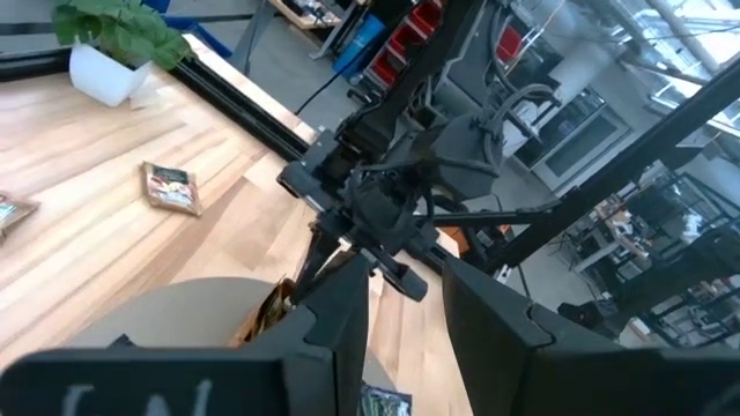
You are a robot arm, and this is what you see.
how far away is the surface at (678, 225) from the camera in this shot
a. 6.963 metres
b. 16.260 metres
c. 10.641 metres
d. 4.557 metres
d
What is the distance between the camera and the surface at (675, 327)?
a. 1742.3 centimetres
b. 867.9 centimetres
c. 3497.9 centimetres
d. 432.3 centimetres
d
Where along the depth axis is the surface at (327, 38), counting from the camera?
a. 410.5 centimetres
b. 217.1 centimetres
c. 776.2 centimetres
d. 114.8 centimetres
a
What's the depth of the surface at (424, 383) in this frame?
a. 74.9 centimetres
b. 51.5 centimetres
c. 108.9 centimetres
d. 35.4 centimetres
b
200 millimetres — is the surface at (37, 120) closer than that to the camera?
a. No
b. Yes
a
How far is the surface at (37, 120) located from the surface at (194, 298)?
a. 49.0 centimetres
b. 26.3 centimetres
b
